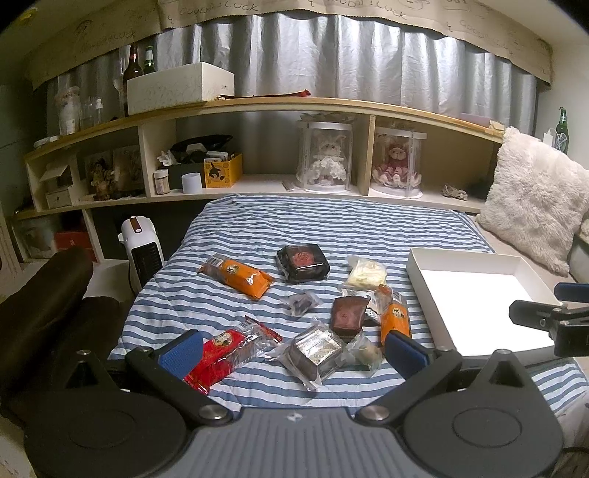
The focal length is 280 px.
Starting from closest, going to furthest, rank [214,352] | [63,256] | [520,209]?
[214,352], [63,256], [520,209]

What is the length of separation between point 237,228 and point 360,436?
584mm

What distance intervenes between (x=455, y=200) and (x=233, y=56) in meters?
1.00

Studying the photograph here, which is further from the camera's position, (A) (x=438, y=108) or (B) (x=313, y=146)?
(A) (x=438, y=108)

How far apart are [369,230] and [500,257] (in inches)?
12.99

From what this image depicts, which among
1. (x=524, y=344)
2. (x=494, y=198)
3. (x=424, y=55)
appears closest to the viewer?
(x=524, y=344)

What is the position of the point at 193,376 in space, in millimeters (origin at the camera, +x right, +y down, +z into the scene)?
(-115, 125, 284)

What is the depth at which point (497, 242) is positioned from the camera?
2.171ft

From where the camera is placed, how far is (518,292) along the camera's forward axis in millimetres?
464

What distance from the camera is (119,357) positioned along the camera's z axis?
30.3 centimetres

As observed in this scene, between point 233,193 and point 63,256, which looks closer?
point 63,256

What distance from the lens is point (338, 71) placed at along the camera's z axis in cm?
83.3

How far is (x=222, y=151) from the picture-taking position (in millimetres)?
872

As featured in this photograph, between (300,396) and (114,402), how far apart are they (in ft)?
0.90

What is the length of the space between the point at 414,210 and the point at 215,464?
32.96 inches

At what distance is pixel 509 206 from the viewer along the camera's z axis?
2.040 feet

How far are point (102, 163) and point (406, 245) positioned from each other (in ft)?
3.93

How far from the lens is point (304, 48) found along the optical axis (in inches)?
31.39

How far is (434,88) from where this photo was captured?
827mm

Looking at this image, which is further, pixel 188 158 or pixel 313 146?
pixel 188 158

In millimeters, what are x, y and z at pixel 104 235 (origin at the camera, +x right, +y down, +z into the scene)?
(-769, -133, 919)

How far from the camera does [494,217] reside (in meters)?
0.67

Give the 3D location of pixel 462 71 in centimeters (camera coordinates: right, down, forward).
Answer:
(70.6, -82.6, 76.1)
